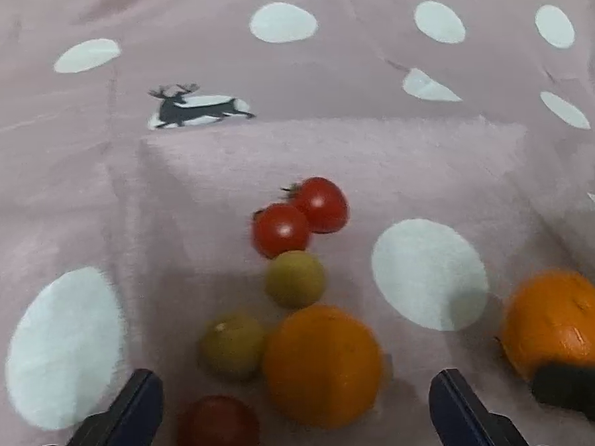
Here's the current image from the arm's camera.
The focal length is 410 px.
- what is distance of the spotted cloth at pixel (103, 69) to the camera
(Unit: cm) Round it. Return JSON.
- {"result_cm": 31}
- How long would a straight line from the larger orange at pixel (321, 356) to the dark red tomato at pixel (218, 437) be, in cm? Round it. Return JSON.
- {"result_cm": 5}
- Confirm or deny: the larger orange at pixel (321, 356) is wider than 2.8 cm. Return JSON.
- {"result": true}
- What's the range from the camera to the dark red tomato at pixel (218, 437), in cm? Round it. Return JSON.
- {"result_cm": 13}
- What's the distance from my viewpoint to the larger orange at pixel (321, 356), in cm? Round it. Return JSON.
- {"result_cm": 13}
